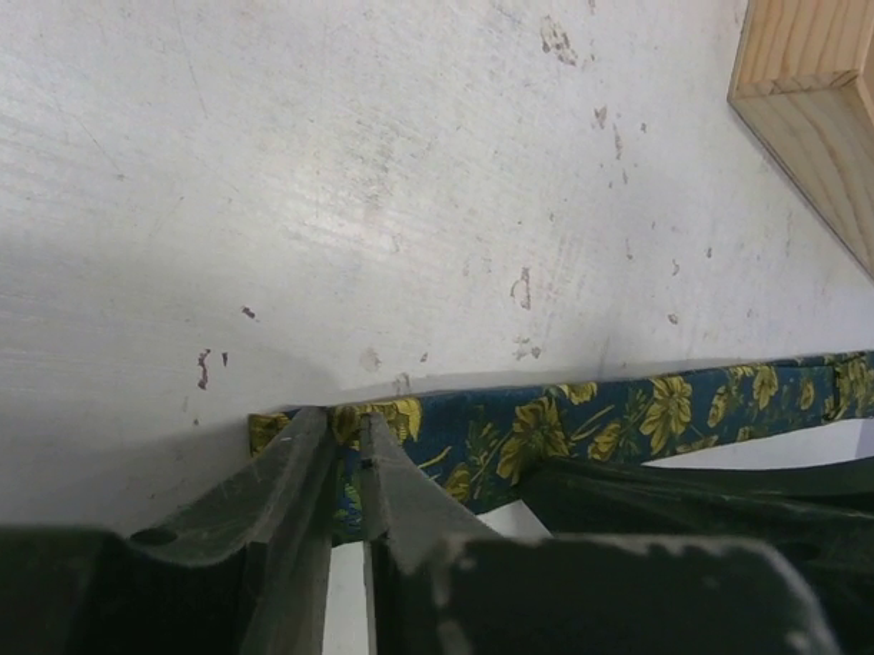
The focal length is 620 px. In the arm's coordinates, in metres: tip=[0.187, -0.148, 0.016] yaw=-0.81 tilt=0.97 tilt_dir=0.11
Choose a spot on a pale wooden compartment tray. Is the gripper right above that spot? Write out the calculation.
Pale wooden compartment tray: at (853, 86)
Going straight down, the gripper lands at: (314, 411)
Offset right in the image ≈ 0.239 m
Offset up in the image ≈ 0.108 m
Image right, in the arm's axes = (cos(yaw), sin(yaw)) = (cos(-0.81), sin(-0.81)) = (0.689, -0.724)
Image up, in the arm's axes = (-sin(yaw), cos(yaw)) = (0.724, 0.689)
Move = offset right * image right + offset up * image up = 0.239 * (0.689, -0.724) + 0.108 * (0.724, 0.689) = (0.243, -0.099) m
Target = tip + move = (0.187, -0.148) + (0.243, -0.099) = (0.430, -0.247) m
Length of the move = sqrt(0.243^2 + (-0.099)^2) = 0.262 m
Lined up (within 0.02 m)? 0.262 >= 0.02, so no
